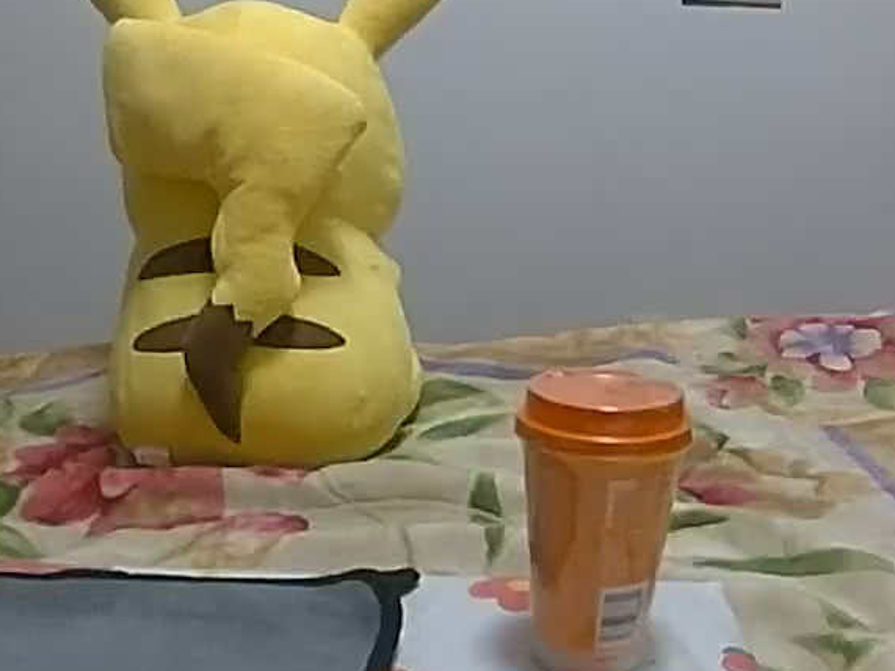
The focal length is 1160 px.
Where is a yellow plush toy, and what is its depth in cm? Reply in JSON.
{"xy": [253, 123], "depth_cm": 78.3}
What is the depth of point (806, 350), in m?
1.026
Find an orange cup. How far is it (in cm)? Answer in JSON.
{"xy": [601, 435], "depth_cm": 48.6}
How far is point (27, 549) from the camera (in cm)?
75.3
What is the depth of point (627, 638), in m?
0.520
